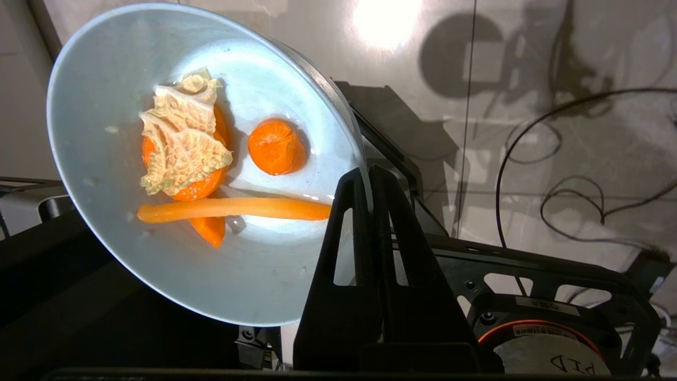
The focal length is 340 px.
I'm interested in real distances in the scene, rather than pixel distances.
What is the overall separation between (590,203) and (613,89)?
0.235 metres

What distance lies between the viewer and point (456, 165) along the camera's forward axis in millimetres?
750

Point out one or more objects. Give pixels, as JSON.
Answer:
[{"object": "round white disc", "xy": [550, 359]}, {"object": "small white label", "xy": [533, 302]}]

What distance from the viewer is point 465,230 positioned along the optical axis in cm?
81.5

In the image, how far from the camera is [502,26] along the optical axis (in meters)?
0.615

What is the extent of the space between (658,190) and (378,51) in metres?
0.619

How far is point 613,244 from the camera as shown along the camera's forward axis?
0.740 meters

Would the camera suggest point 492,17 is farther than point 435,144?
No

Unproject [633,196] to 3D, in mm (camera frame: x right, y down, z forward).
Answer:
(594, 10, 686)

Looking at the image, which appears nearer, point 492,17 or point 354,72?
point 492,17

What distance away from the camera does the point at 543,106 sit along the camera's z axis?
2.147ft

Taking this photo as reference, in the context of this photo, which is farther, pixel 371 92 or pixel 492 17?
pixel 371 92

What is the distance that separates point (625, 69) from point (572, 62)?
0.087 meters

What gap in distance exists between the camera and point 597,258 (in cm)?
76.4

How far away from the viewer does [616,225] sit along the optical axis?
2.364 ft

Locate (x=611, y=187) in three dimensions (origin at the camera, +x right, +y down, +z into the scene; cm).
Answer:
(55.0, -1.0, 68.9)

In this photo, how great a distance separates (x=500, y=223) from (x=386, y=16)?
0.511 metres

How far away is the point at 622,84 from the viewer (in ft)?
1.994
